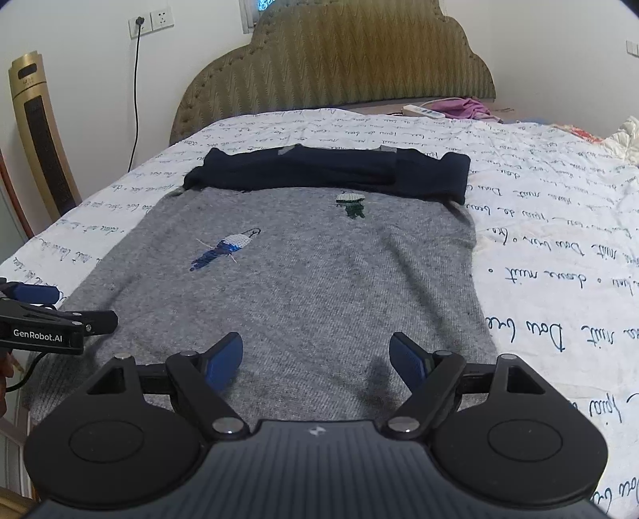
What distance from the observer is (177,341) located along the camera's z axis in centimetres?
19.4

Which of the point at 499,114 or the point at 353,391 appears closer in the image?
the point at 353,391

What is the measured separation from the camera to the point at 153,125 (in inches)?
36.24

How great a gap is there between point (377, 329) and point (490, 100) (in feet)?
7.675

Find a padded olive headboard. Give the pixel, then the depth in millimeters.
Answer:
[339, 68], 1120 millimeters

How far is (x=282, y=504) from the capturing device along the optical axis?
1.43 inches

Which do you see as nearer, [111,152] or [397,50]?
[111,152]

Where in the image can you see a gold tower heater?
(42, 135)

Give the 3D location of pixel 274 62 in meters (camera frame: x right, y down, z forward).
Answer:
(-0.170, -0.818, 0.988)

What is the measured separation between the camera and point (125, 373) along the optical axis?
7.2 centimetres

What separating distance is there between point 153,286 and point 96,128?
3.278 ft

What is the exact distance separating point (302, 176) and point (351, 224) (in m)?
0.141

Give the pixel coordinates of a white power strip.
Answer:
(421, 111)

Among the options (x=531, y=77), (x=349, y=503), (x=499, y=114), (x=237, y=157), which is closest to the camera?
(x=349, y=503)

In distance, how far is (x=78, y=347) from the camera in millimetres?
136

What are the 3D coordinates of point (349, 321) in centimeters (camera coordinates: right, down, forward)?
(2.2, 3.7, 20.1)

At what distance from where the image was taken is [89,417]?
1.85 inches

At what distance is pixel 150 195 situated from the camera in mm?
442

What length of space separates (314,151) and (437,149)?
24.8 cm

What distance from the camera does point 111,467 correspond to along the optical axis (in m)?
0.036
